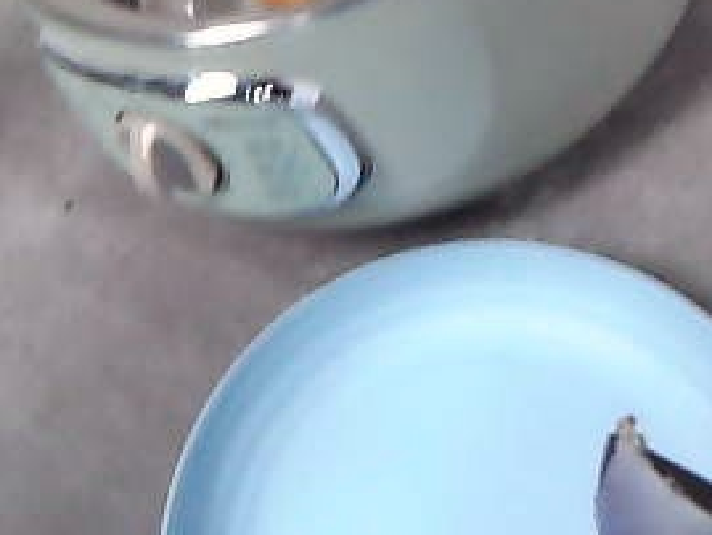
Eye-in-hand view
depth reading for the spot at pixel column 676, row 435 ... 15.2 inches
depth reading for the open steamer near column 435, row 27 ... 13.8 inches
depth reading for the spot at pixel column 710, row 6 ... 18.0 inches
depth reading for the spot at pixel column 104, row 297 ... 18.9 inches
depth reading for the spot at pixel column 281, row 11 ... 13.4 inches
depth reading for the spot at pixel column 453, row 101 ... 14.7 inches
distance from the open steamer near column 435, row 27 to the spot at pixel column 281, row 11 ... 1.8 inches
